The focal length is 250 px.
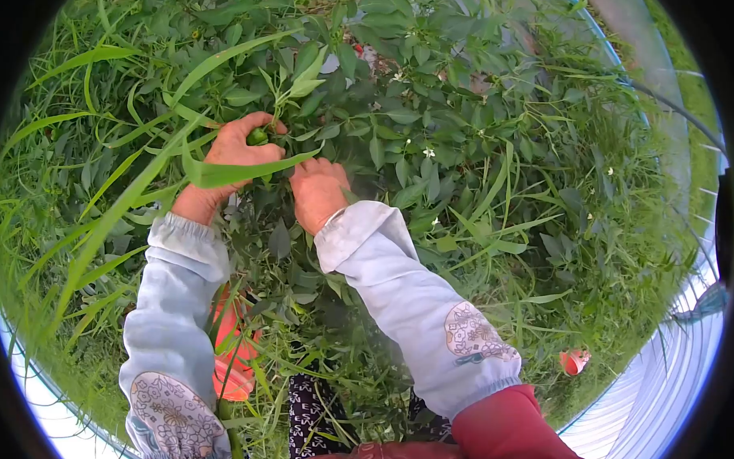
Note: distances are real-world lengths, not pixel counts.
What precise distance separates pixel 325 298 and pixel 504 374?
379mm

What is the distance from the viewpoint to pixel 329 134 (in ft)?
1.02

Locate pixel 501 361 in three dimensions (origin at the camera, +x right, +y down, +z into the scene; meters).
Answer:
(0.126, 0.122, 0.179)

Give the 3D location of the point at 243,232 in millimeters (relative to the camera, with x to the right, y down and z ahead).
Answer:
(-205, 5, 371)

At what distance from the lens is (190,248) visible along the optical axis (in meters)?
0.18

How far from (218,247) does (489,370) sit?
0.30 metres

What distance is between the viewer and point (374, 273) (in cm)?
25.7

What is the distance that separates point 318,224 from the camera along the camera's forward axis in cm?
29.0

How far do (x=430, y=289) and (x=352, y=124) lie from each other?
0.24 metres

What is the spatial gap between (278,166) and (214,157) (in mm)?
126

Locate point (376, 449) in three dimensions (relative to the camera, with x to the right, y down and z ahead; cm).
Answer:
(1.3, 24.8, 19.3)

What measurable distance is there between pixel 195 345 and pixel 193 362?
0.02m

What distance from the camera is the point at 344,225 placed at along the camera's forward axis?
0.874 ft

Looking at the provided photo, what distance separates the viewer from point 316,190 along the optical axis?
29.1 centimetres

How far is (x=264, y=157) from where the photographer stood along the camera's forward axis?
238mm

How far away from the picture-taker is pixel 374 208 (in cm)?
28.9

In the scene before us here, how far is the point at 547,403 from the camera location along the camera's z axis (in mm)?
1549
